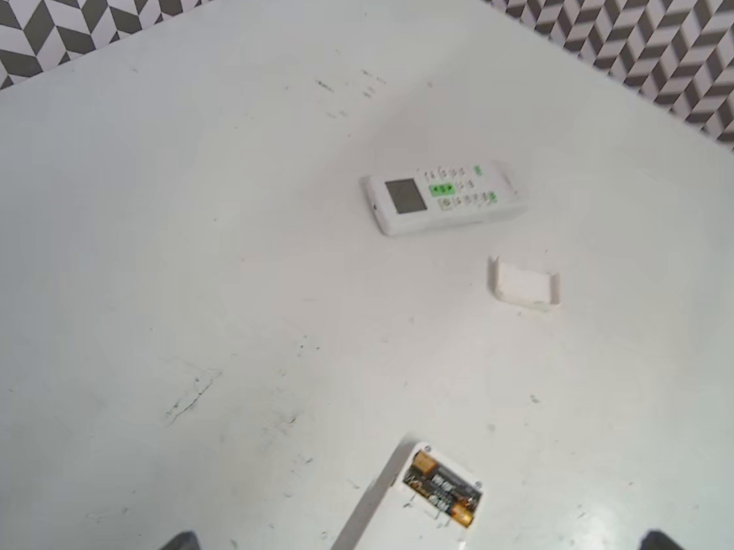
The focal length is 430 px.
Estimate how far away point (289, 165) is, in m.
0.381
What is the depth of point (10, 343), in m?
0.261
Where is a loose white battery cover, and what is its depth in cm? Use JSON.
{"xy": [525, 282], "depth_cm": 36.8}
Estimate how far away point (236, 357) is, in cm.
28.5
